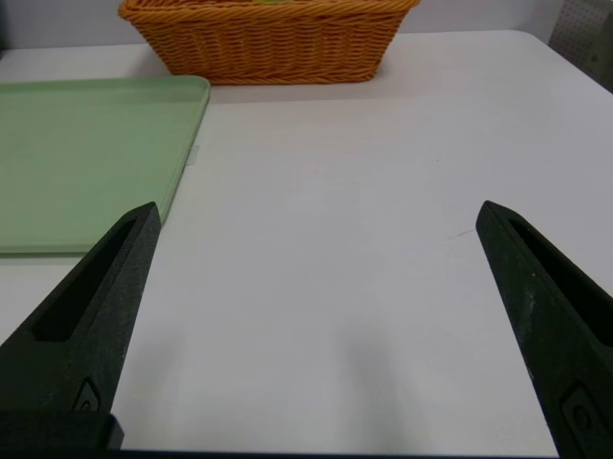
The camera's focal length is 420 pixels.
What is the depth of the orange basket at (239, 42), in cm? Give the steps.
Physical size ≈ 24.2 cm
Edge pixels: (148, 42), (389, 42)
Apparent size = 389 − 148 = 241 px
Distance from the camera = focal length × physical size ÷ apparent size = 420 × 24.2 ÷ 241 = 42.2 cm
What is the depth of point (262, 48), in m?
0.416
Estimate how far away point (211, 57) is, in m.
0.429
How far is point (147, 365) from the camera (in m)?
0.208
